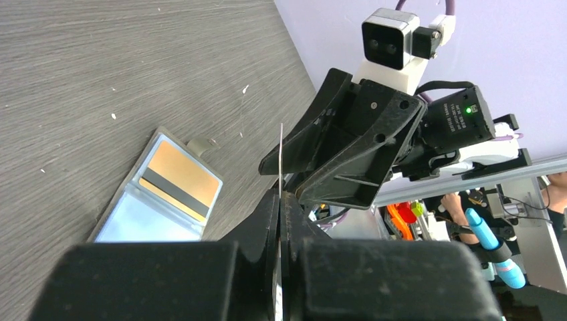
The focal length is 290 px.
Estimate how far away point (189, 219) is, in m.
0.309
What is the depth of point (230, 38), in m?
0.482
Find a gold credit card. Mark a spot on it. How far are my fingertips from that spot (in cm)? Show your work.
Where the fingertips would meet: at (277, 197), depth: about 14.9 cm
Gold credit card: at (176, 178), depth: about 30.3 cm
Forward = object depth - fingertip depth = 30.3 - 14.9 = 15.4 cm
Right of the fingertips: about -10.9 cm
Down from the fingertips: about 0.0 cm
Total distance = sqrt(forward^2 + right^2 + down^2) = sqrt(15.4^2 + (-10.9)^2 + 0.0^2) = 18.9 cm
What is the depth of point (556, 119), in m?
0.611
